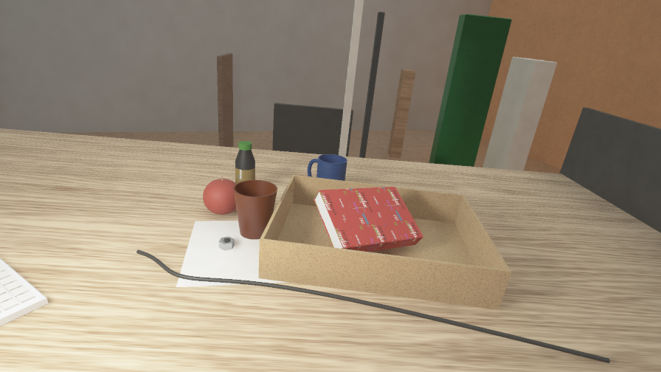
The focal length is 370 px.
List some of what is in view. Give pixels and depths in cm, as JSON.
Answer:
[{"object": "cup", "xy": [254, 207], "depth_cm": 69.5}, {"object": "book", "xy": [367, 218], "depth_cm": 68.9}, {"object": "nut", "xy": [226, 243], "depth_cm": 68.8}]

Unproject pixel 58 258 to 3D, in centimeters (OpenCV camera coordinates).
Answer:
(-45.7, 12.2, 62.2)

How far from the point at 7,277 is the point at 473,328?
694 mm

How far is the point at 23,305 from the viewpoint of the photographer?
50.2cm

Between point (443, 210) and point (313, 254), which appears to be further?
point (443, 210)

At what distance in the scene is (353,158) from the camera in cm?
127.1

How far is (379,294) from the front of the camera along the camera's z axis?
614mm

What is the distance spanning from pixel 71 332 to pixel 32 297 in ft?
0.291

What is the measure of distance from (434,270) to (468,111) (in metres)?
1.700

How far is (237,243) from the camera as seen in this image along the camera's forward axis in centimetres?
71.6

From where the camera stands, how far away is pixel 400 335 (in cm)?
53.4

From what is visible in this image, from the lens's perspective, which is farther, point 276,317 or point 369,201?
point 369,201

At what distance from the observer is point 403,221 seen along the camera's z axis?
2.370 feet

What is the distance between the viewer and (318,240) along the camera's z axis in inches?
29.35

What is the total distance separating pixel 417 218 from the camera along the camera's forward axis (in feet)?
2.887

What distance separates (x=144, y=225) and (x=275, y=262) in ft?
1.046

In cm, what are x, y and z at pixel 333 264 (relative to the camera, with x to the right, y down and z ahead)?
(0.5, 12.7, 60.0)
